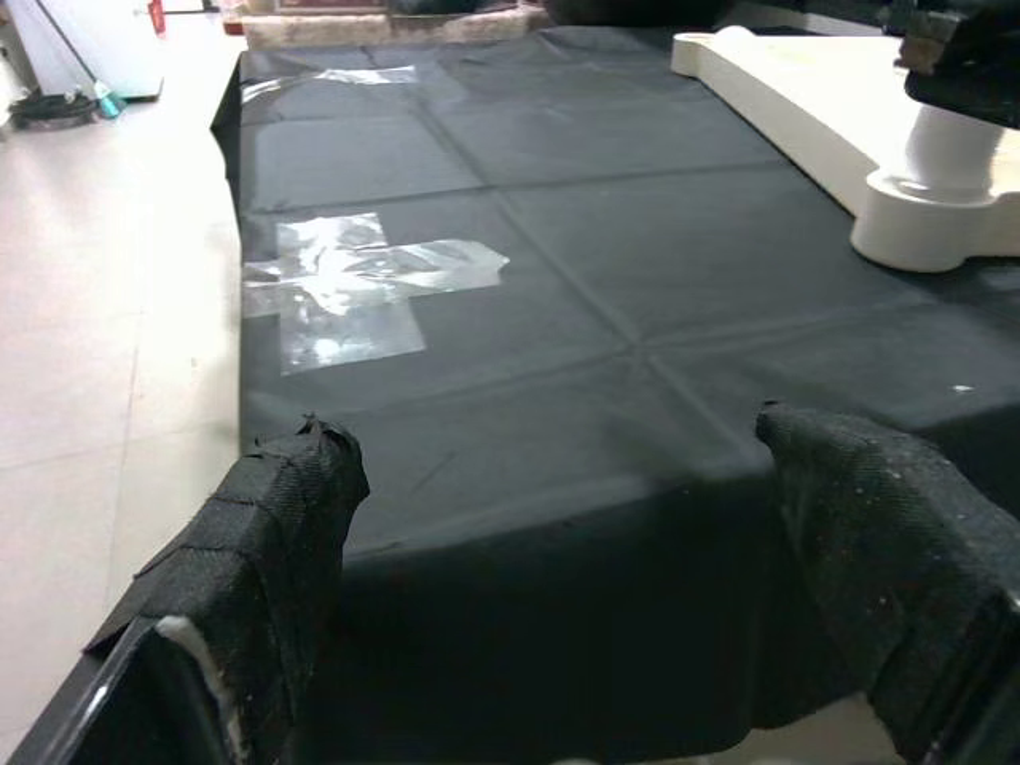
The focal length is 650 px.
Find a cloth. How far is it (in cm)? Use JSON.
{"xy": [909, 557], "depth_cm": 7.0}
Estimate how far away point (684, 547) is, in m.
0.196
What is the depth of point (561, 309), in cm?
29.0
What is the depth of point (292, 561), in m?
0.076
